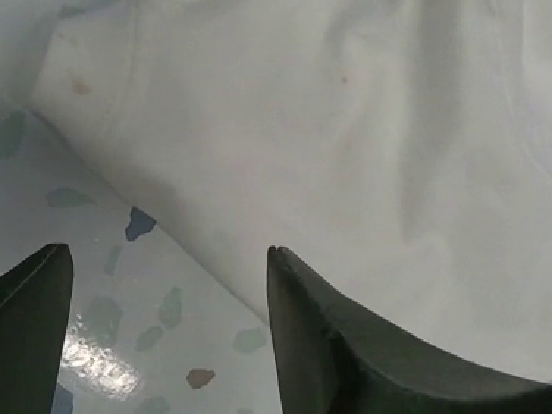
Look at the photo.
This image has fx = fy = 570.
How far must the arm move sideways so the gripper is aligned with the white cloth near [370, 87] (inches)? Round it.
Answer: 3 in to the right
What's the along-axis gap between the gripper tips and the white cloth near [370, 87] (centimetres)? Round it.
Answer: about 9 cm
